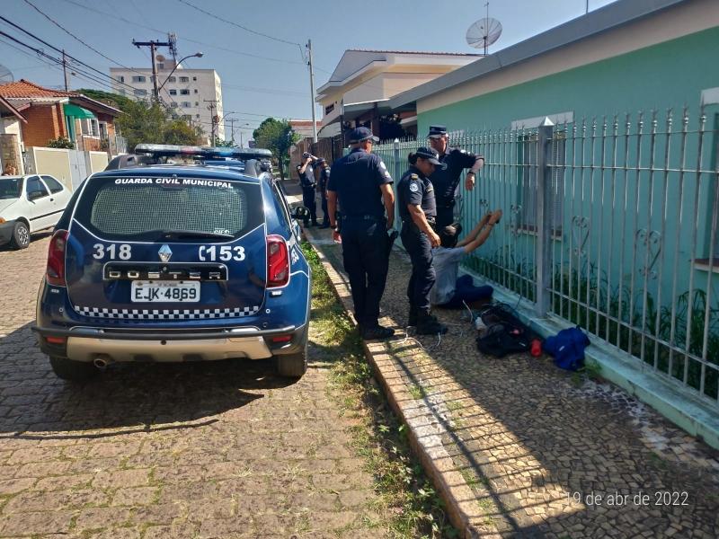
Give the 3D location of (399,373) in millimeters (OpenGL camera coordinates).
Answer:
(313, -812, -4332)

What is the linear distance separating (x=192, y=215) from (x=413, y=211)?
6.36ft

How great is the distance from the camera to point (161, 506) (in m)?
2.89

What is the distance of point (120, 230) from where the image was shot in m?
3.73

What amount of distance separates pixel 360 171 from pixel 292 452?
8.17 ft

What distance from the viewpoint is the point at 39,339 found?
372 centimetres

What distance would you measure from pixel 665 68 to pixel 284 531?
198 inches

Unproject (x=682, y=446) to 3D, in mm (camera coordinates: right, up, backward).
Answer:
(1792, -984, -3070)

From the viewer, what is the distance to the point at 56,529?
2691 millimetres

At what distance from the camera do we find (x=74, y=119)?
32.3 meters

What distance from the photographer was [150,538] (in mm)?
2641

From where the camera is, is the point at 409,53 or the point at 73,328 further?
the point at 409,53

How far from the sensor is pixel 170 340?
362 centimetres

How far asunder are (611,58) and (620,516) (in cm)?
482

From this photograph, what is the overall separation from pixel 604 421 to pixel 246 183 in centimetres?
286

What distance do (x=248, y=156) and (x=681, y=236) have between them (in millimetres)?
4377

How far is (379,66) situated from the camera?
25.1m

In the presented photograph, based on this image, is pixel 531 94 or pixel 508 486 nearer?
pixel 508 486

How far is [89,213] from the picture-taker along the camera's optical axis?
3.79m

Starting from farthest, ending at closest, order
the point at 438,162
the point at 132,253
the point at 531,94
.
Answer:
the point at 531,94
the point at 438,162
the point at 132,253

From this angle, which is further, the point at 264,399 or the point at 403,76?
the point at 403,76

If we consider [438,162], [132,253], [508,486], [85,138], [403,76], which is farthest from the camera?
[85,138]

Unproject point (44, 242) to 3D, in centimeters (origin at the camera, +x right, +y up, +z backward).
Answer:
(-734, 62, -1291)
